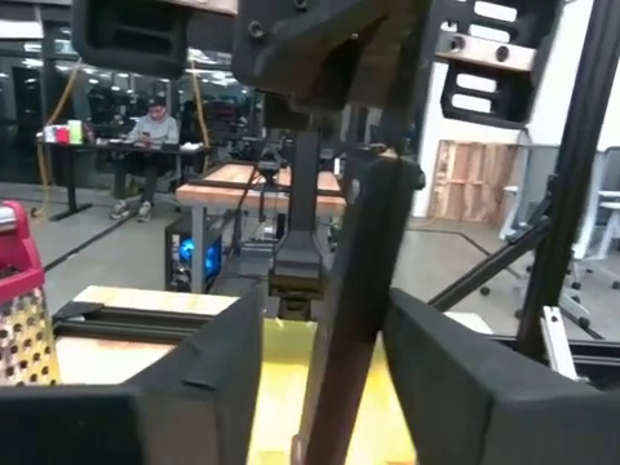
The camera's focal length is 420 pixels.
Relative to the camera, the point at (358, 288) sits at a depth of 10.0cm.
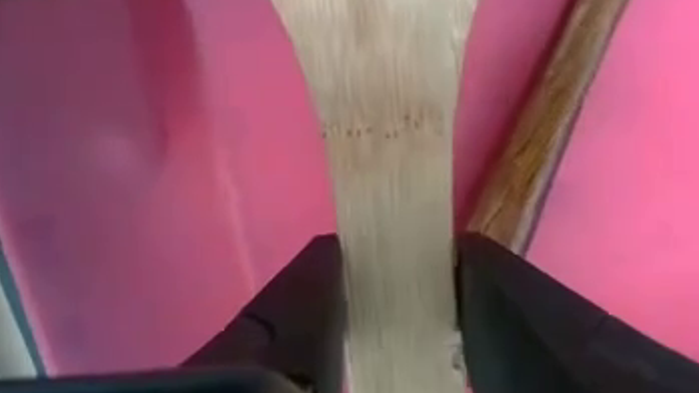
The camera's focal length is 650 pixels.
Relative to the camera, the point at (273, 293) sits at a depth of 8.2cm.
